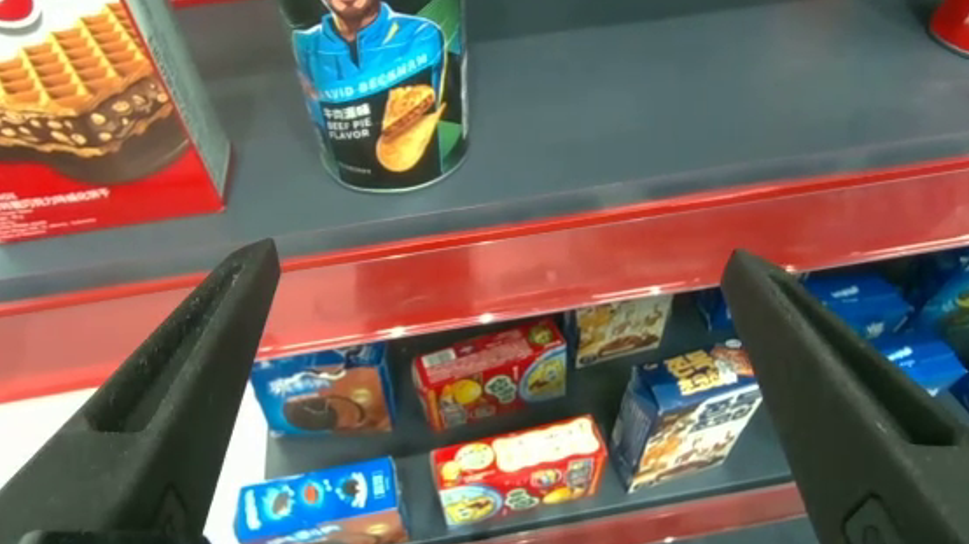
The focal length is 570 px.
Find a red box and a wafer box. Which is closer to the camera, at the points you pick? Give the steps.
Red box: pixel (499, 371), depth ≈ 53.4 cm
Wafer box: pixel (60, 130), depth ≈ 19.3 cm
Compare the depths: 19.3 < 53.4
Closer: wafer box
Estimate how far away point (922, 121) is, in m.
0.24
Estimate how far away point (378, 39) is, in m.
0.18
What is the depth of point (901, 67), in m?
0.27
